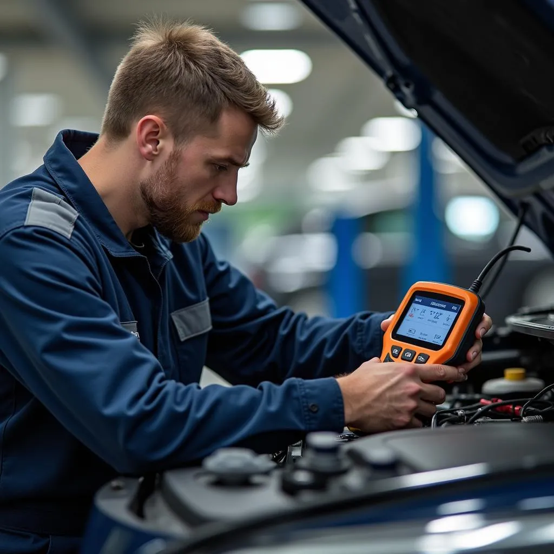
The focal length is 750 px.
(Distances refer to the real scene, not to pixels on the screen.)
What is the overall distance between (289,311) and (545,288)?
16.2 ft

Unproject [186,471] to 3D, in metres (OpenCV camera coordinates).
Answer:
(-0.10, 0.22, 0.85)

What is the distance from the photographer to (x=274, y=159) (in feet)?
39.6

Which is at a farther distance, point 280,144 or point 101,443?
point 280,144

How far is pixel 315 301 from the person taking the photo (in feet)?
23.7

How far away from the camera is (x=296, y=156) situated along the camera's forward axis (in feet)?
39.3

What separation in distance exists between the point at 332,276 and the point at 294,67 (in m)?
1.80

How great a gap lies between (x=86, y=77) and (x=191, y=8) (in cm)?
204

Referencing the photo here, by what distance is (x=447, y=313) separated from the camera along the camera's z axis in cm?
117

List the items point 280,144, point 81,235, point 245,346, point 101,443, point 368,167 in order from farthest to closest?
point 368,167 → point 280,144 → point 245,346 → point 81,235 → point 101,443

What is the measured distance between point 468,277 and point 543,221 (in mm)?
4661

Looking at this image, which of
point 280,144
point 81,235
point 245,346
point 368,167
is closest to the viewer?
point 81,235

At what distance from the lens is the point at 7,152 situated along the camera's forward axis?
5750mm

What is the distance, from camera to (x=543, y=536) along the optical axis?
0.63 meters

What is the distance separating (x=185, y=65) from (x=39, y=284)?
0.47 m

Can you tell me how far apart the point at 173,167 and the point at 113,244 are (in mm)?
162

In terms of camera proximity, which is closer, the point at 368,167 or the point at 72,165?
the point at 72,165

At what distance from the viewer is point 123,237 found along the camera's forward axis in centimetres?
115

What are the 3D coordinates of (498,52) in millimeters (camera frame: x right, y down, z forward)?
(345, -350, 1170)

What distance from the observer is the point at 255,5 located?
15.9 ft

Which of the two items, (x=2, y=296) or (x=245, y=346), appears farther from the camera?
(x=245, y=346)

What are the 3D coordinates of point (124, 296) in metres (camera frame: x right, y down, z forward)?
(-0.23, 0.03, 1.13)

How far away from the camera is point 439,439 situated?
0.82 metres
